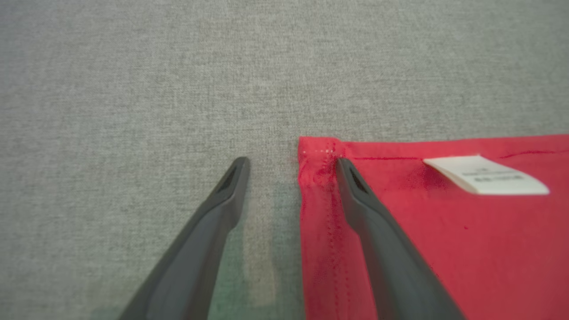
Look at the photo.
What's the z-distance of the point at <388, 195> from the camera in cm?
The camera's distance to the point at <388, 195> comes out to 9.8 centimeters.
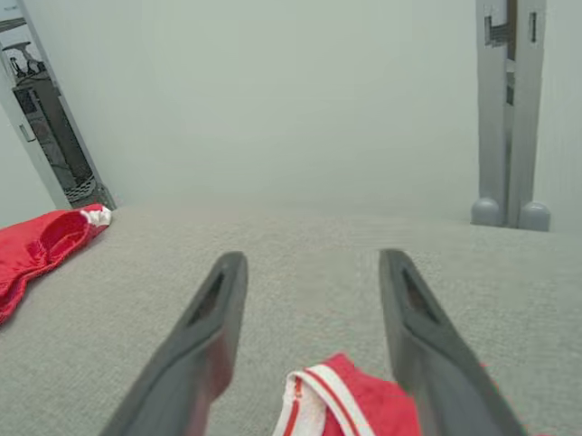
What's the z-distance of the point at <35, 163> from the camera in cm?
The camera's distance to the point at <35, 163> comes out to 91.9 centimeters.
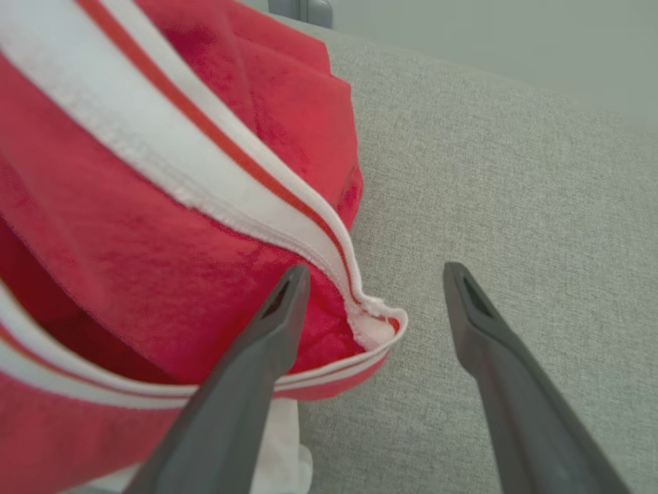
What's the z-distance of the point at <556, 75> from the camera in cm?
The camera's distance to the point at <556, 75> comes out to 51.6 centimeters.
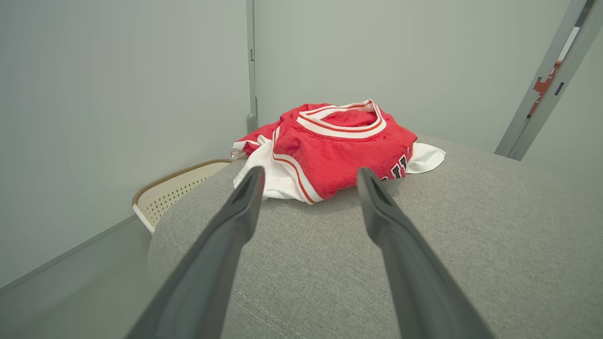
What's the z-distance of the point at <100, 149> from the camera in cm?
The camera's distance to the point at <100, 149> comes out to 48.3 centimeters.
